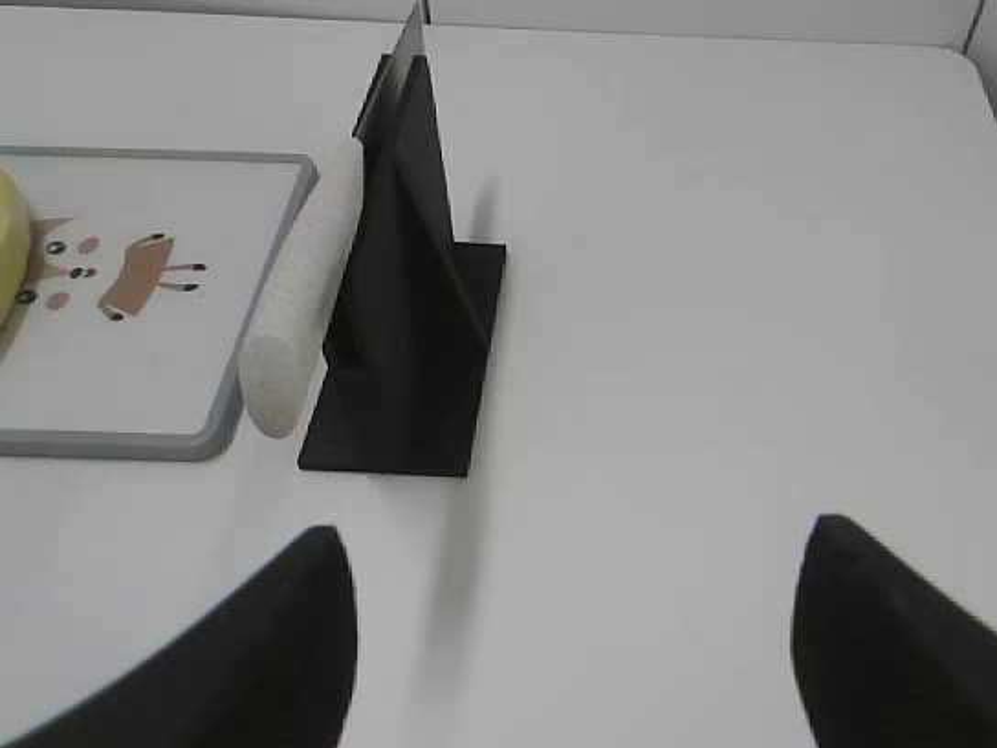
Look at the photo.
distance camera the black stand at (409, 338)
(1) 19.1 cm (2) 41.0 cm (3) 8.9 cm
Answer: (2) 41.0 cm
How big is the sideways gap from the hand to the white knife handle at (283, 343), and which way?
(1) left 8.6 cm (2) right 8.6 cm
Answer: (1) left 8.6 cm
Is the black stand at (409, 338) rightward of where the gripper currently is?
(1) Yes (2) No
Answer: (2) No
how far is the white knife handle at (283, 343) in front of gripper along the direction its pointing
(1) 15.4 cm (2) 8.0 cm
Answer: (1) 15.4 cm
